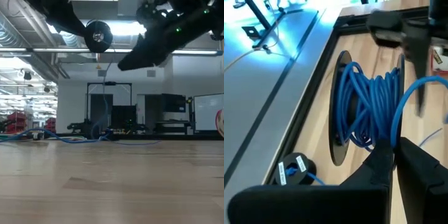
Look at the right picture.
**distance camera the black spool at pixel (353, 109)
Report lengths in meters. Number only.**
0.132

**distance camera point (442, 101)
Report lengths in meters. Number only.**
0.388

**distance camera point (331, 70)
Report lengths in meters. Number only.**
0.580

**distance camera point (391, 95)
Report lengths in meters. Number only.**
0.121

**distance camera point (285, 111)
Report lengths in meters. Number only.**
1.847

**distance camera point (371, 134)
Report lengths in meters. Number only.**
0.124

